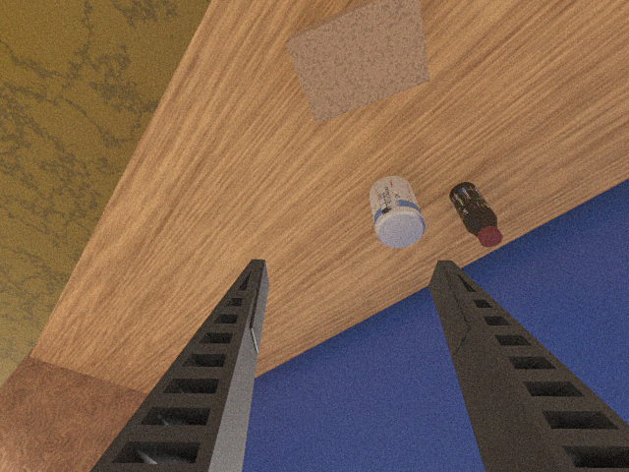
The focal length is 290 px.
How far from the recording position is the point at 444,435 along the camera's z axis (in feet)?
1.74

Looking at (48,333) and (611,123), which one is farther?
(48,333)

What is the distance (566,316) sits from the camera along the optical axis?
0.49 metres

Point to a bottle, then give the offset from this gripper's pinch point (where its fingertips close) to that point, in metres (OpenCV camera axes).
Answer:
(476, 213), offset (0.229, -0.051, 0.312)

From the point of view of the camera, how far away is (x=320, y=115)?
1.228ft

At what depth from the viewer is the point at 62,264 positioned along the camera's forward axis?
1.61 metres

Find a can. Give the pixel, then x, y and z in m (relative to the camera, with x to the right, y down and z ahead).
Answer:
(395,212), at (0.118, -0.033, 0.427)

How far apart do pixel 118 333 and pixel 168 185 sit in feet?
2.04

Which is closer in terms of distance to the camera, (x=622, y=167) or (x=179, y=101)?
(x=179, y=101)

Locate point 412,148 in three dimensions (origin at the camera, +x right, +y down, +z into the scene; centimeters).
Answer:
(15.8, -14.0, 47.4)

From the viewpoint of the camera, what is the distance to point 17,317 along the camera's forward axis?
1.99m

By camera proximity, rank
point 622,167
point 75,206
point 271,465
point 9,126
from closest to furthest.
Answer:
point 622,167 → point 271,465 → point 9,126 → point 75,206

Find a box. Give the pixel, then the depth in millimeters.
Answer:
[360, 55], 330 millimeters

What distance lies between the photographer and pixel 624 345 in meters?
0.42

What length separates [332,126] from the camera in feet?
1.50

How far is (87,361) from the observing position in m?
1.03

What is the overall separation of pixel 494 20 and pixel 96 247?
81.7 centimetres

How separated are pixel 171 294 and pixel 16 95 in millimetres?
978

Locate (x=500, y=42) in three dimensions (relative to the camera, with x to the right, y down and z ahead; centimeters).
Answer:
(23.9, -24.7, 37.7)

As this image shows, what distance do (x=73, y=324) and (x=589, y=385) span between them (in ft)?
3.92
